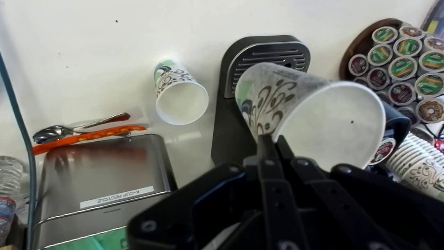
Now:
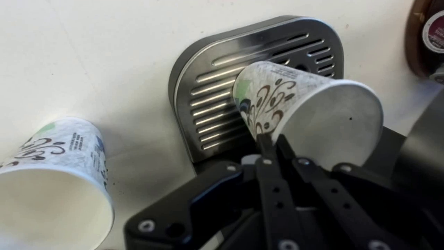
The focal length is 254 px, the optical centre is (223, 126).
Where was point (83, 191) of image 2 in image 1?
[180, 98]
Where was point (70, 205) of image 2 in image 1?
[174, 103]
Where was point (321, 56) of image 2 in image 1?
[299, 61]
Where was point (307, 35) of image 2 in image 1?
[297, 50]
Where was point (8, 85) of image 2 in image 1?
[154, 36]
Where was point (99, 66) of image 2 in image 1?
[196, 37]
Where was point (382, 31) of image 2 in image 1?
[332, 54]
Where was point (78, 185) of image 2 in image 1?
[178, 95]
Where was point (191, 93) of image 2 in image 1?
[237, 64]
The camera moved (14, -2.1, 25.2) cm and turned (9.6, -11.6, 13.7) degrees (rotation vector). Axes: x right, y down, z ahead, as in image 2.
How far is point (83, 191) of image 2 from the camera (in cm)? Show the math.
In image 1: (180, 98)
Lens distortion: small
With the camera's turn undone = (180, 98) rotated by (-9.6, 11.6, -13.7) degrees = (231, 145)
Shift in x = 231 − 83 = 148 px
Pixels from centre = 231 − 223 = 8 px
Depth = (focal length × move right − pixels from centre × move ahead) / shift = (254 × 14 − 8 × 25.2) / 148 = (3556 − 201.6) / 148 = 3354.4 / 148 = 22.7 cm
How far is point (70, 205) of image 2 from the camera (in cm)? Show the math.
In image 1: (174, 103)
Lens distortion: small
With the camera's turn undone = (174, 103) rotated by (-9.6, 11.6, -13.7) degrees = (227, 151)
Shift in x = 227 − 70 = 157 px
Pixels from centre = 227 − 223 = 4 px
Depth = (focal length × move right − pixels from centre × move ahead) / shift = (254 × 14 − 4 × 25.2) / 157 = (3556 − 100.8) / 157 = 3455.2 / 157 = 22.0 cm
